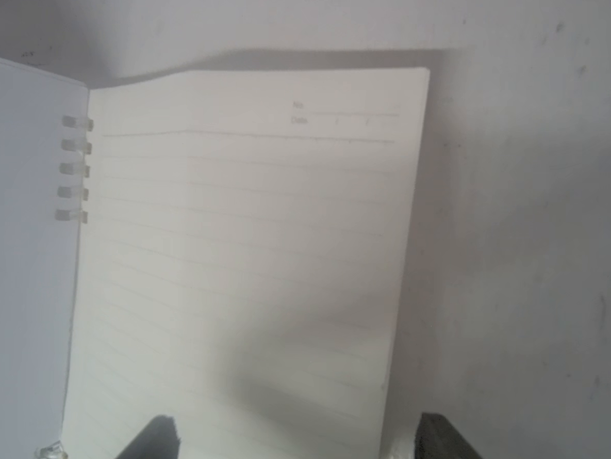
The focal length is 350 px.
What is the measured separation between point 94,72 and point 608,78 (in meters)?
0.18

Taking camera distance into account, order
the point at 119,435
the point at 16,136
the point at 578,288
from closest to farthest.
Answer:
the point at 578,288, the point at 16,136, the point at 119,435

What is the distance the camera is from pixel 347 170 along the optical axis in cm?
10.6

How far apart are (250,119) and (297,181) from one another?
0.03 meters

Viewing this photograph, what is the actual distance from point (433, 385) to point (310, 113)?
0.08m

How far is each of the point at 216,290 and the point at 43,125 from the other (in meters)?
0.09

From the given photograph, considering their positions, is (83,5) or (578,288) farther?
(83,5)

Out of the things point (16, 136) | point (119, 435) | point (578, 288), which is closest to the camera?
point (578, 288)

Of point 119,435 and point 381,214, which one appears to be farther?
point 119,435

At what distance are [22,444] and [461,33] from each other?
0.22 m

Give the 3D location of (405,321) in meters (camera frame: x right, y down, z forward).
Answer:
(0.028, 0.025, 0.106)

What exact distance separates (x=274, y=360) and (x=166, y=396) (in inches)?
1.98

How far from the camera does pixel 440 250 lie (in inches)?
4.05

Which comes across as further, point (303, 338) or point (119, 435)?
point (119, 435)

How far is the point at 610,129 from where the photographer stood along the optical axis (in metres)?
0.09

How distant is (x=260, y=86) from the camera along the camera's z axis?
0.11m

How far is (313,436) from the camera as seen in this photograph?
0.368 feet

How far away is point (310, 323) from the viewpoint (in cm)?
11.0

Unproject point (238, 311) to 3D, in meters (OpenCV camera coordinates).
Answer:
(-0.023, 0.026, 0.117)

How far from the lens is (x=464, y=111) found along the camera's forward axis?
102 mm

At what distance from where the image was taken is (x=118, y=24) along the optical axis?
141mm

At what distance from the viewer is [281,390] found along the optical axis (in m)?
0.11

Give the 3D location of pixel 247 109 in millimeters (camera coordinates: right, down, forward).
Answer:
(-20, -38, 115)
